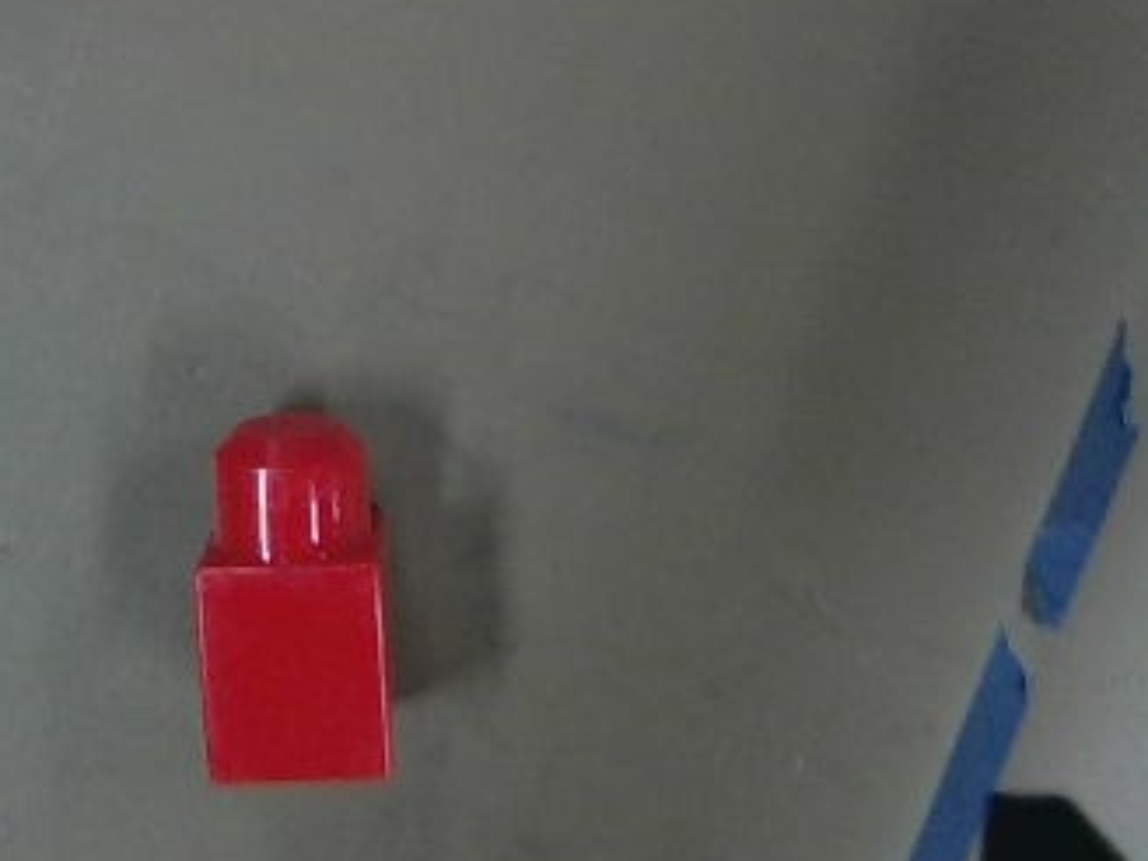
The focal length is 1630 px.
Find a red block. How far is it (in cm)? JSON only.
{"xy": [292, 614], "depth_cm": 26.6}
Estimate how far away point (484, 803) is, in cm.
30.1
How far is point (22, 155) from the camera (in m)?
0.289
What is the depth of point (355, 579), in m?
0.265
